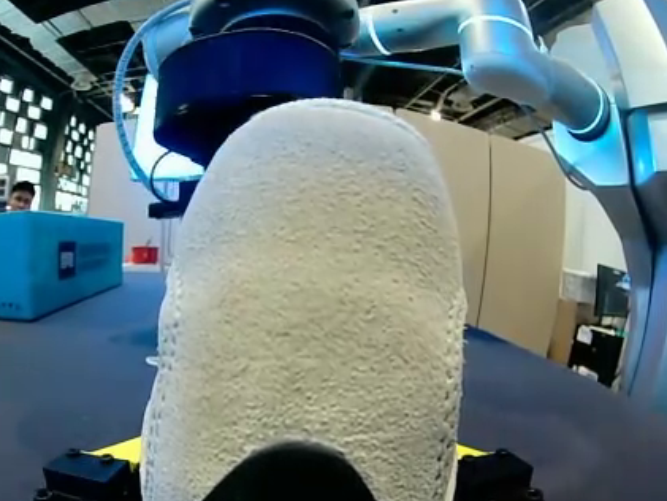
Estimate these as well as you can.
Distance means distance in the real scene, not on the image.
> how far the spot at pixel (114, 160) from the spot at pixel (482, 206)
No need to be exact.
about 2738 mm
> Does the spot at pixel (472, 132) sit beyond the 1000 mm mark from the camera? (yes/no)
yes
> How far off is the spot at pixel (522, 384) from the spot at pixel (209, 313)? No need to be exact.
about 311 mm
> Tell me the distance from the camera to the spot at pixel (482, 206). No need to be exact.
about 2375 mm
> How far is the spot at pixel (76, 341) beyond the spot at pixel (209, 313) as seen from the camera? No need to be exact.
about 197 mm
